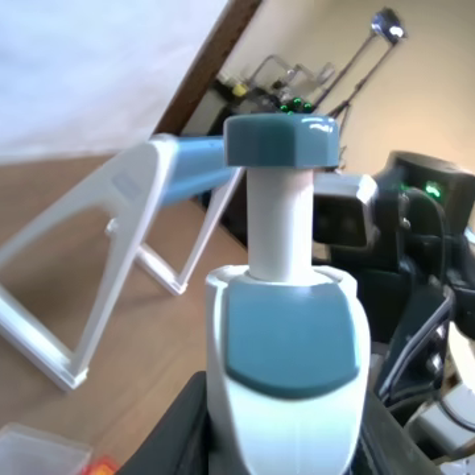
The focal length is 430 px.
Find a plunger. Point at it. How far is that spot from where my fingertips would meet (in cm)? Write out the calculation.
Where the fingertips would meet: at (264, 397), depth ≈ 9.6 cm
Plunger: at (279, 139), depth ≈ 6.8 cm
Ahead = object depth - fingertip depth = 6.8 - 9.6 = -2.8 cm
Right of the fingertips ≈ 0.2 cm
Down from the fingertips ≈ -5.2 cm
Total distance = √(ahead² + right² + down²) = √((-2.8)² + 0.2² + (-5.2)²) = 5.9 cm
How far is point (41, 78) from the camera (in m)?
0.630
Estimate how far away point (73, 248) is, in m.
0.640
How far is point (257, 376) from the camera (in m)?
0.063
